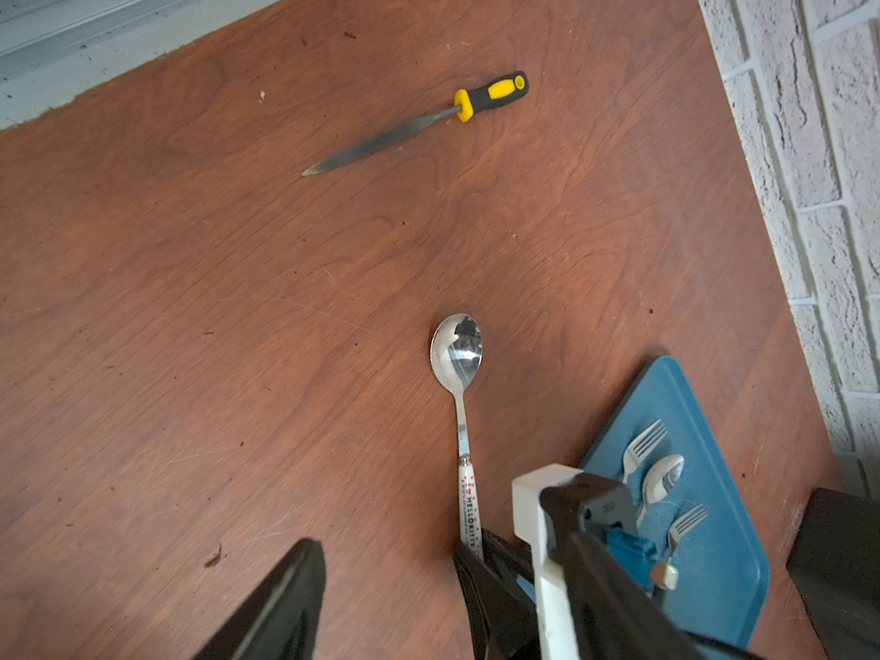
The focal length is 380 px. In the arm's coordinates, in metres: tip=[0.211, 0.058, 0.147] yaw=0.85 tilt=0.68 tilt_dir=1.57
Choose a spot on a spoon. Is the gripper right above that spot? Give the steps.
Spoon: at (458, 336)
Spot straight below the gripper: (320, 415)
Offset right in the image ≈ 0.085 m
Offset up in the image ≈ 0.040 m
Image right, in the arm's axes = (cos(yaw), sin(yaw)) = (cos(0.85), sin(0.85)) = (0.660, 0.751)
Image up, in the arm's axes = (-sin(yaw), cos(yaw)) = (-0.751, 0.660)
Move = offset right × image right + offset up × image up = 0.085 × (0.660, 0.751) + 0.040 × (-0.751, 0.660) = (0.026, 0.090) m
Goal = tip + move = (0.211, 0.058) + (0.026, 0.090) = (0.237, 0.148) m
Distance to move = √(0.026² + 0.090²) = 0.094 m
Lined up (within 0.02 m)? 0.094 ≥ 0.02, so no
